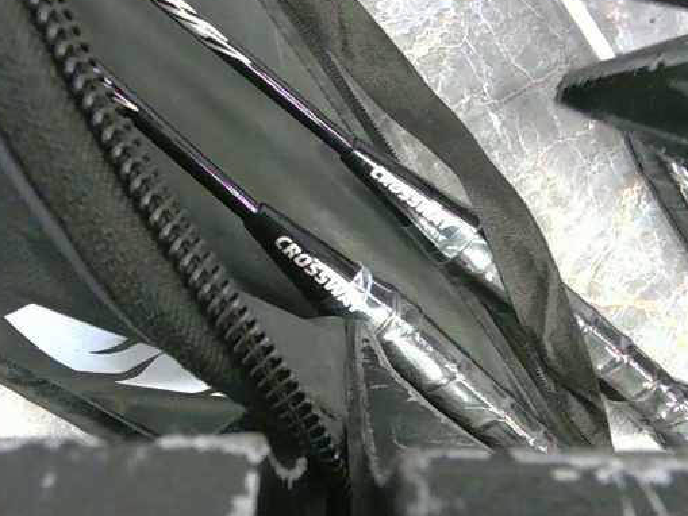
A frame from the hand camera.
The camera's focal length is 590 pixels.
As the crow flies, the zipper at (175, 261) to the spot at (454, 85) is 19.2 cm.
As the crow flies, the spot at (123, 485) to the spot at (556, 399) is 21.5 cm.
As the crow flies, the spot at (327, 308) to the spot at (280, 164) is 6.0 cm.
